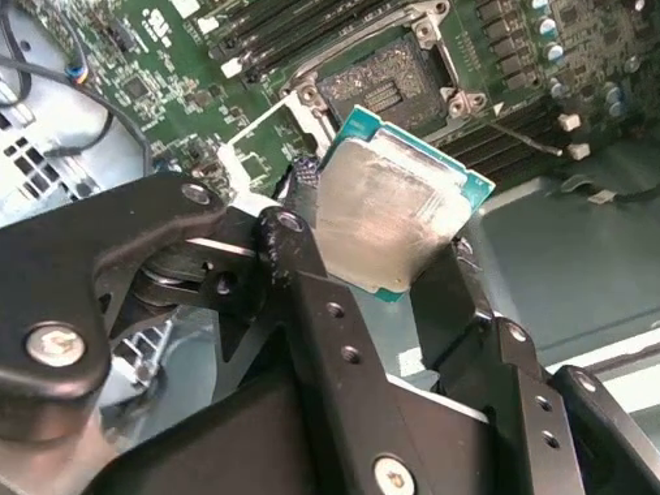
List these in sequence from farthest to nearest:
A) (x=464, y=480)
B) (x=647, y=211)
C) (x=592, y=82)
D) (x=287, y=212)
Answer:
(x=592, y=82)
(x=647, y=211)
(x=287, y=212)
(x=464, y=480)

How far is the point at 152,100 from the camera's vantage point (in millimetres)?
301

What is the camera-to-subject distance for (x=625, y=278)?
236 millimetres

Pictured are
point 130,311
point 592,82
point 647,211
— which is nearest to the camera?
point 130,311

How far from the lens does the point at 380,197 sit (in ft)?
0.462

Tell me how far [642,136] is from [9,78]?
37.5 centimetres

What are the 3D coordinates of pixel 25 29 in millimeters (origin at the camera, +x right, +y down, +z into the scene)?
(-170, -122, 292)

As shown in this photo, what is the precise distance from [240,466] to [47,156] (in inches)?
12.75

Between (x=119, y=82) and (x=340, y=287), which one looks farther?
(x=119, y=82)

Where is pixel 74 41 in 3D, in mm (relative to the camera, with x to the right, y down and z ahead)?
(-133, -107, 271)

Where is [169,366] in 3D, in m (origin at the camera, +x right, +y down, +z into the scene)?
(-0.117, 0.088, 0.380)

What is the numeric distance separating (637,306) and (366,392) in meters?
0.196

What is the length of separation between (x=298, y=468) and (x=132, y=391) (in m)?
0.293

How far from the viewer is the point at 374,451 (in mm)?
63

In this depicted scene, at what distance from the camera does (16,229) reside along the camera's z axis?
0.242 feet

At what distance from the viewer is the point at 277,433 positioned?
0.068 metres

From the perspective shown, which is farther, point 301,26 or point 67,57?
point 67,57

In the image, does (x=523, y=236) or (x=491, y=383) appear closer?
(x=491, y=383)

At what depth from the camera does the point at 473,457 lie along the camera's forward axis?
0.080m

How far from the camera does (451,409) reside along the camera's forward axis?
88 millimetres

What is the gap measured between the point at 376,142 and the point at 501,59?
0.182 m

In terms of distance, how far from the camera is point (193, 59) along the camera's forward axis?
287mm

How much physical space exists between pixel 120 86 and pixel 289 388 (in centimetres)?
27.3
